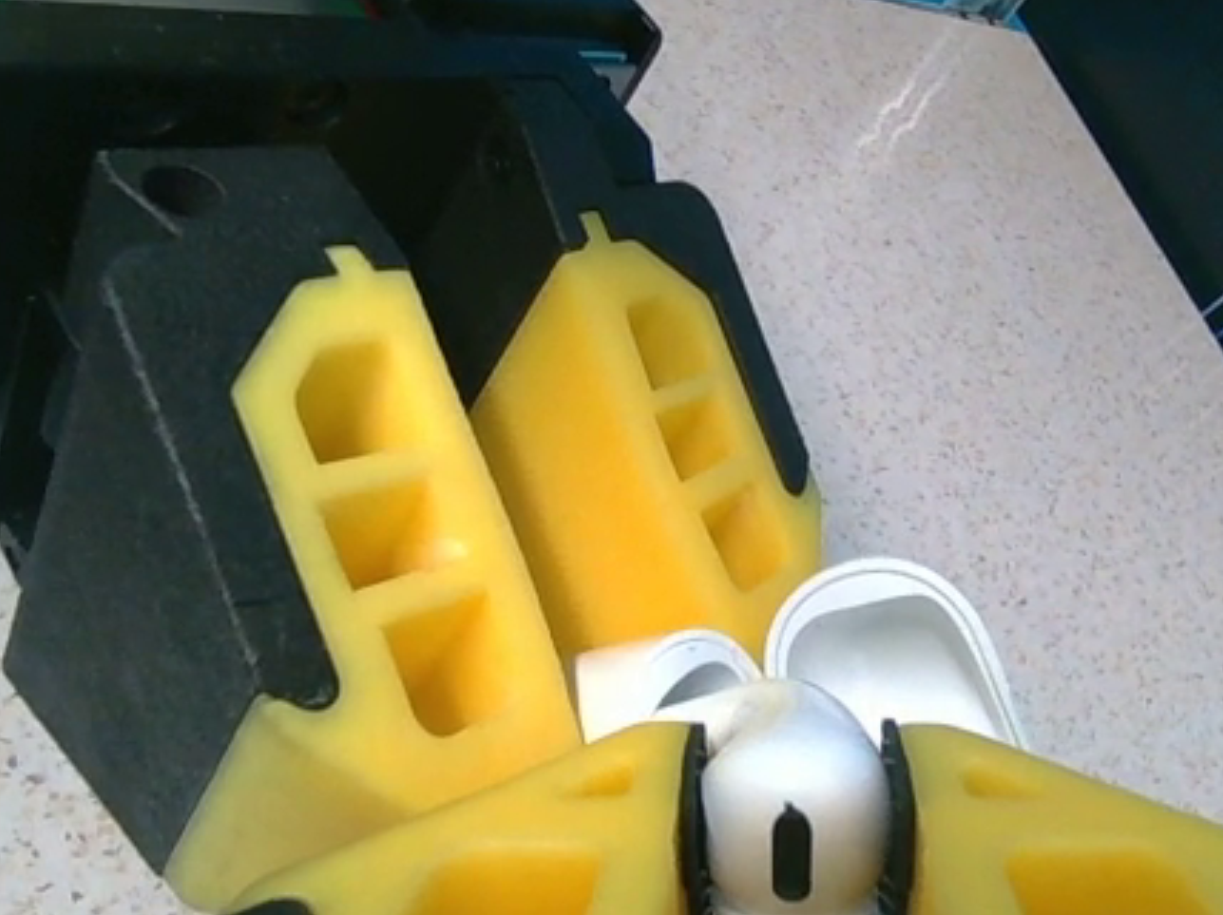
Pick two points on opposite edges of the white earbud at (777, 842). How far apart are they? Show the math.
True size ≈ 1.3 cm
Opposite edges: (710, 861), (888, 811)
Size in pixels = √((888 - 710)² + (861 - 811)²) = 185 px
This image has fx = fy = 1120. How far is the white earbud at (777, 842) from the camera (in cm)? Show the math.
Distance from the camera = focal length × true size / size in pixels = 1120 × 1.3 / 185 = 7.9 cm
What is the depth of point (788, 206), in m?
0.592
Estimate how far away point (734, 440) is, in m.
0.126
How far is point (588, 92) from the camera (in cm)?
12.9
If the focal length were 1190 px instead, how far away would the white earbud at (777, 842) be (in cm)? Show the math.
Distance from the camera = focal length × true size / size in pixels = 1190 × 1.3 / 185 = 8.4 cm
